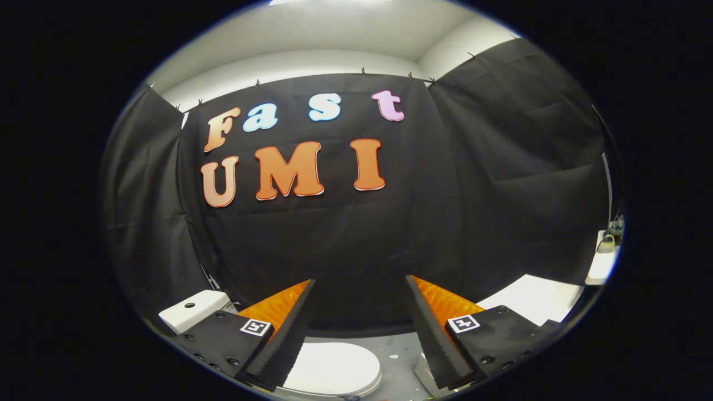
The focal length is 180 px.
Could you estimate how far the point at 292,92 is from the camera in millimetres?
929

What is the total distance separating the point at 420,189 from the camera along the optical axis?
1.009m

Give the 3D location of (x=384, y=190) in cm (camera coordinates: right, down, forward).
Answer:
(12.8, -8.3, 99.8)

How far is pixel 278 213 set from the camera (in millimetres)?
911

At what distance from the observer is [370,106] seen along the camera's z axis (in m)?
1.003

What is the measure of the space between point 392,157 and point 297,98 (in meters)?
0.783

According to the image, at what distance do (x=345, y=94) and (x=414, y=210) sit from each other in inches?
38.52

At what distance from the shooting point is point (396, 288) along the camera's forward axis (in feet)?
3.396

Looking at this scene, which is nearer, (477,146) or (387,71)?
(477,146)

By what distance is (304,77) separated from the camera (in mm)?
951

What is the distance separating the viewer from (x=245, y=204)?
880mm

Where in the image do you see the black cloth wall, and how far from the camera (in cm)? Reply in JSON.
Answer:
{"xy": [345, 245], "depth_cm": 97.5}

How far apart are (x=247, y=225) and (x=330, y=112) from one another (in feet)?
3.042

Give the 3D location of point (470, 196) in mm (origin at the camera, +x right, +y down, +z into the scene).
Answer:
(645, -47, 918)

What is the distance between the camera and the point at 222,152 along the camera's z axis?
2.775 ft

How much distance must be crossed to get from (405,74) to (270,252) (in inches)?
73.77

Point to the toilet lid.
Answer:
(334, 369)
